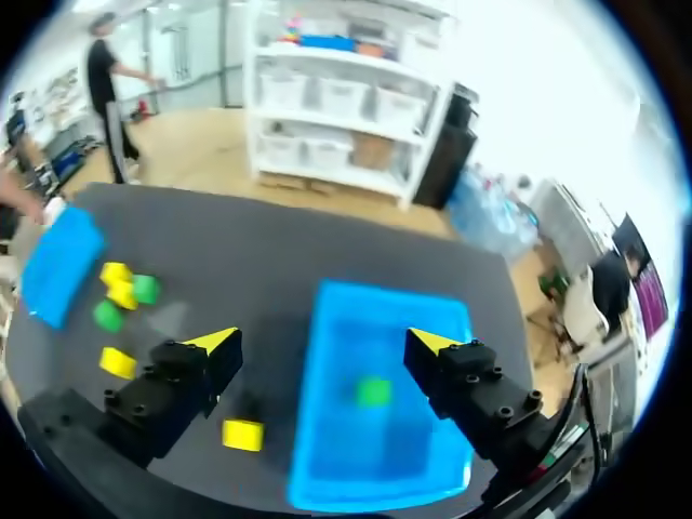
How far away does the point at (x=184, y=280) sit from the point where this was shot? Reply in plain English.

The depth is 27.8 centimetres.

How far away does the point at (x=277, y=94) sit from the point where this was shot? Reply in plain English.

The depth is 109.2 centimetres.

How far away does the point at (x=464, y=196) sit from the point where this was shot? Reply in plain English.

The depth is 136.3 centimetres.

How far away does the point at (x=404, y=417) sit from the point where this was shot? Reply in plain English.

The depth is 20.2 centimetres.

